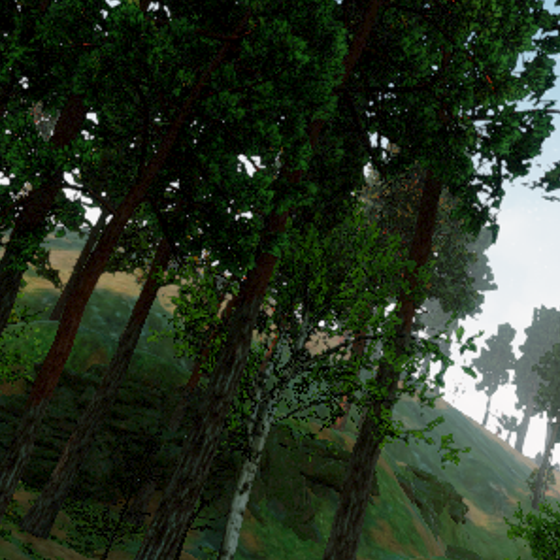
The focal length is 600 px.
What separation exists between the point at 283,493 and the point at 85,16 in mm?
36663

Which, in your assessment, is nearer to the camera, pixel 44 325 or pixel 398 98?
pixel 398 98

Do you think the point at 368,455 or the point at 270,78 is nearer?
the point at 270,78

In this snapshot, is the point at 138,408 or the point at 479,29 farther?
the point at 138,408

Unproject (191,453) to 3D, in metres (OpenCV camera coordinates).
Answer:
(-2.69, 4.91, 19.41)

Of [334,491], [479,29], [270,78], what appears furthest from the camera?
[334,491]

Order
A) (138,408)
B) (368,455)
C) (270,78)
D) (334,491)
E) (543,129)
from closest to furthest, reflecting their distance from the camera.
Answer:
1. (270,78)
2. (543,129)
3. (368,455)
4. (138,408)
5. (334,491)

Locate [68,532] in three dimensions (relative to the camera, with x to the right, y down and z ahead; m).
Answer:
(-9.30, 10.59, 28.86)

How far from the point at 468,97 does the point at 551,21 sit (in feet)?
36.8

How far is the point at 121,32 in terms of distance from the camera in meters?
13.8

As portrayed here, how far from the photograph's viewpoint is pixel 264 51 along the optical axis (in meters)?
14.7

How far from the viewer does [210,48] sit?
18.9 meters

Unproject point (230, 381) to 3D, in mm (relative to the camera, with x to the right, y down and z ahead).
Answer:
(-1559, 2929, 19850)

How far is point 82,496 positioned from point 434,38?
30552mm

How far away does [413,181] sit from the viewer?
211 feet

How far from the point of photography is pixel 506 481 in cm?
8553

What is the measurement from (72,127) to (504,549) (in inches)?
2736

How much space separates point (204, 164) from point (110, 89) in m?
3.53

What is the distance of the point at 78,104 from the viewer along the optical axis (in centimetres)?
1672

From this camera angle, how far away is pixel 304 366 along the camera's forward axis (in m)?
26.4

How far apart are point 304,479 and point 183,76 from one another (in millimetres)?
35594

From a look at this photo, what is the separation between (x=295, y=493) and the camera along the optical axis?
1756 inches

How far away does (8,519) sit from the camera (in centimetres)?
2606
